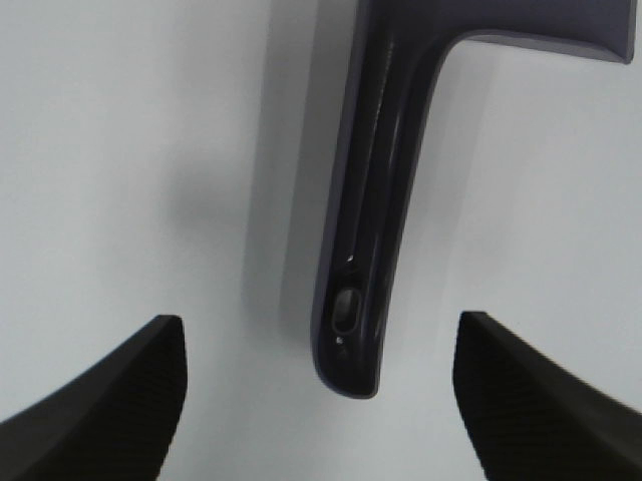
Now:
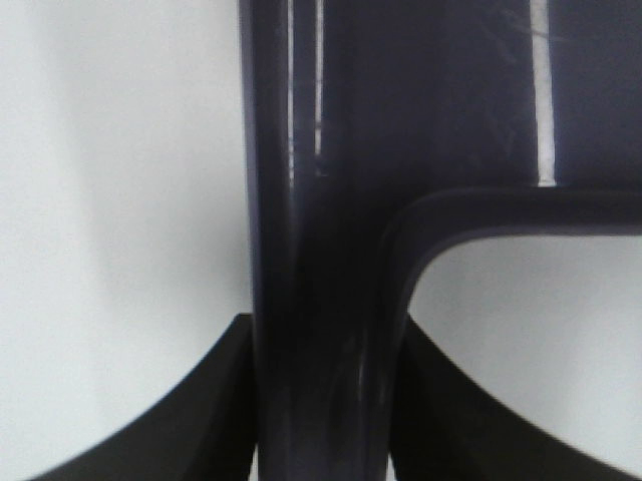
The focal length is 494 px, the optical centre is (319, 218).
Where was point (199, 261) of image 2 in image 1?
[169, 165]
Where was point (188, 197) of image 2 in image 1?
[171, 113]
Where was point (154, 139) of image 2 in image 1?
[154, 64]
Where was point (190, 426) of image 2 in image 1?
on the gripper
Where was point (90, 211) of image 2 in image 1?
[87, 111]
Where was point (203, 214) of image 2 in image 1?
[180, 128]
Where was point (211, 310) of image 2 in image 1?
[171, 206]
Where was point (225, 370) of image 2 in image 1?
on the gripper
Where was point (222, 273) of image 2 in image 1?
[186, 177]
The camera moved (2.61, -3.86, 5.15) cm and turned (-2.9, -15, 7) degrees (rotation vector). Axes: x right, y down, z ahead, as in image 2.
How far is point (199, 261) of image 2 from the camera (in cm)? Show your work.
In image 1: (169, 165)
Lens distortion: small
Corrected for the turn = (169, 165) rotated by (2.9, 15, -7) degrees = (295, 153)
Disparity in y = 153 - 261 = -108 px
Pixels from centre = 153 - 218 = -65 px
Depth = (focal length × move down - pixels from centre × move ahead) / disparity = (494 × (-3.86) - (-65) × 5.15) / (-108) = (-1906.84 - (-334.75)) / (-108) = -1572.09 / (-108) = 14.6 cm
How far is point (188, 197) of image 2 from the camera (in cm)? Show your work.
In image 1: (171, 113)
Lens distortion: small
Corrected for the turn = (171, 113) rotated by (2.9, 15, -7) degrees = (291, 102)
Disparity in x = 291 - 188 = 103 px
Pixels from centre = 291 - 319 = -28 px
Depth = (focal length × move right - pixels from centre × move ahead) / disparity = (494 × 2.61 - (-28) × 5.15) / 103 = (1289.34 - (-144.2)) / 103 = 1433.54 / 103 = 13.9 cm
